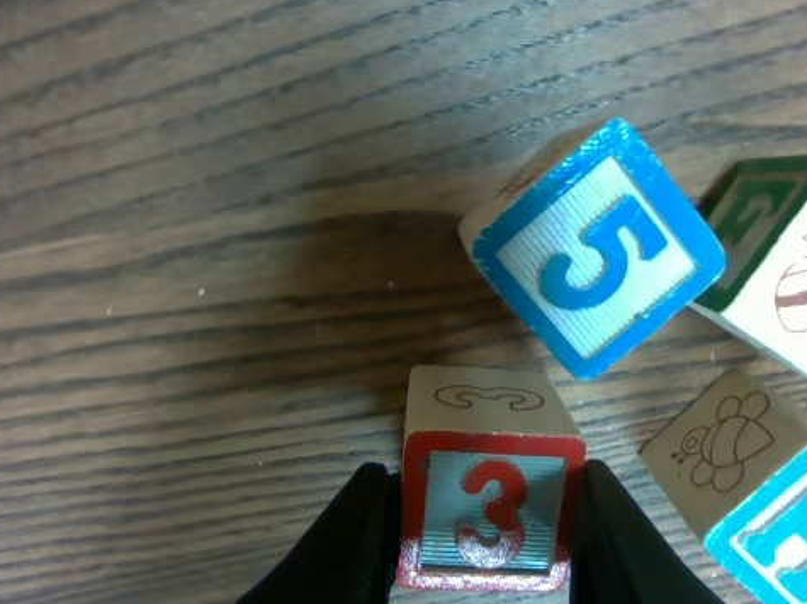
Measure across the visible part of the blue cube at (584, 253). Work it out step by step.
Actual span: about 3.0 cm
Edges: (516, 311), (672, 180)
Span in the image = sqrt((672 - 516)^2 + (311 - 180)^2) = 204 px
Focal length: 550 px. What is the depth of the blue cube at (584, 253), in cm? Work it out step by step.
Distance from the camera = focal length * actual span / span in the image = 550 * 3.0 / 204 = 8.1 cm
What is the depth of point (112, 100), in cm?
10.2
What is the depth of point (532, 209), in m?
0.08
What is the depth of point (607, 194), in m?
0.08
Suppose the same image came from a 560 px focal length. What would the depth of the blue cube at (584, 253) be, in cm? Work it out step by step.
Distance from the camera = focal length * actual span / span in the image = 560 * 3.0 / 204 = 8.2 cm
